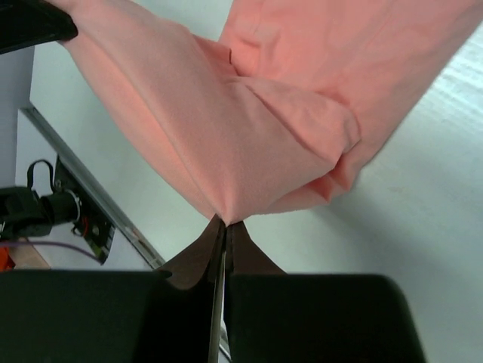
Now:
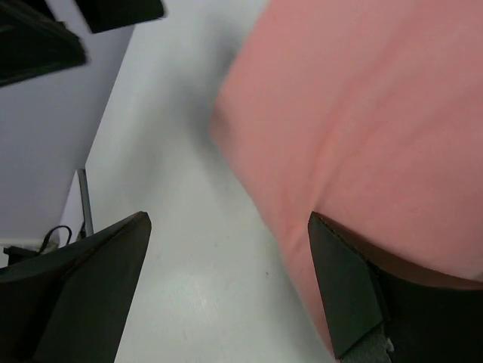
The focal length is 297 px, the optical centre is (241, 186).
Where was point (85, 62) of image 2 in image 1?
moved
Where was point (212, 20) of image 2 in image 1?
out of view
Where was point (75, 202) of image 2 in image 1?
[33, 143]
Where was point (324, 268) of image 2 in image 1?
on the gripper
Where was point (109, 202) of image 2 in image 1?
[89, 119]
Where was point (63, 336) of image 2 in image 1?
on the gripper
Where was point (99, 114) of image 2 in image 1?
hidden
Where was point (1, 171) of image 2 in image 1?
out of view
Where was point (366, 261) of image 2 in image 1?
on the gripper
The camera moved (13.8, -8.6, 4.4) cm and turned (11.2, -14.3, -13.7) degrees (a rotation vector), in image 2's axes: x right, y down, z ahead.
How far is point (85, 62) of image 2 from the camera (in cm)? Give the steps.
Match in image 1: it moved, so can't triangulate
Depth by eye ~ 15.6 cm
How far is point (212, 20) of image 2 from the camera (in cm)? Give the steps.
Match in image 1: out of view, so can't triangulate
Depth by eye ~ 34.1 cm
